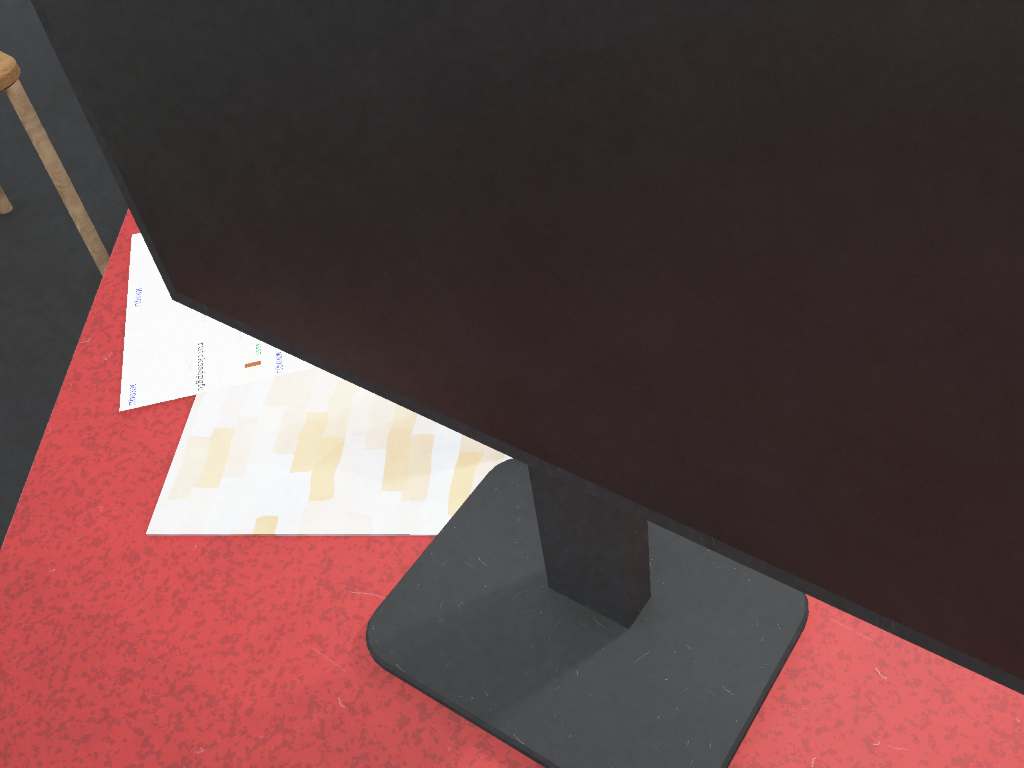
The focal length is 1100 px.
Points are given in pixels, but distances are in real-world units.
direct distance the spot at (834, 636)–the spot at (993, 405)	31.2 centimetres
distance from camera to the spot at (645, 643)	61.9 centimetres
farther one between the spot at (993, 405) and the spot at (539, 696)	the spot at (539, 696)
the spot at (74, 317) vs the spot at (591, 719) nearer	the spot at (591, 719)
